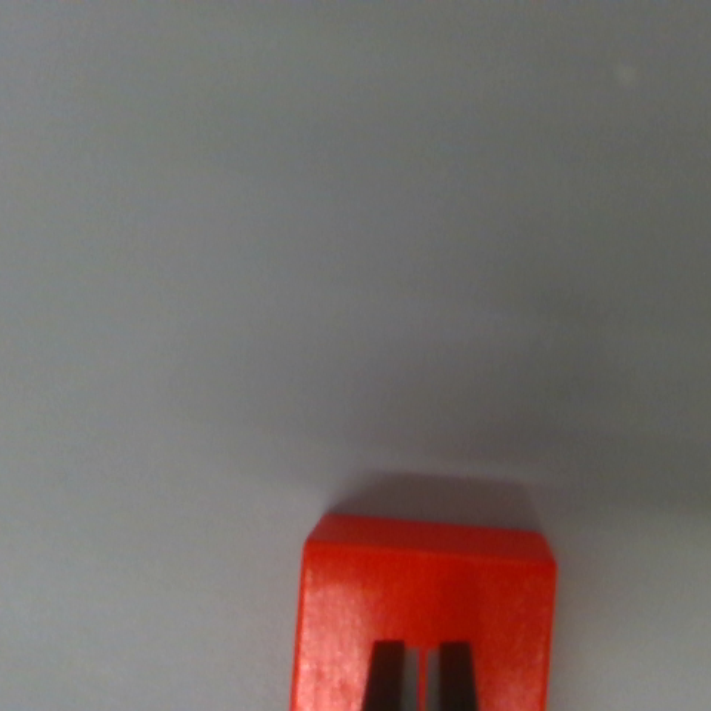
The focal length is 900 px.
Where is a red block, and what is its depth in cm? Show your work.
Position in the image: (427, 585)
Endpoints: (299, 611), (550, 630)
Span in the image = √((550 − 299)² + (630 − 611)²) = 252 px
Physical span ≈ 4.3 cm
Depth = focal length × physical span / span in the image = 900 × 4.3 / 252 = 15.4 cm
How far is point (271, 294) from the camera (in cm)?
17.4
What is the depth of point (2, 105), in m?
0.173
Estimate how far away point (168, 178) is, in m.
0.173
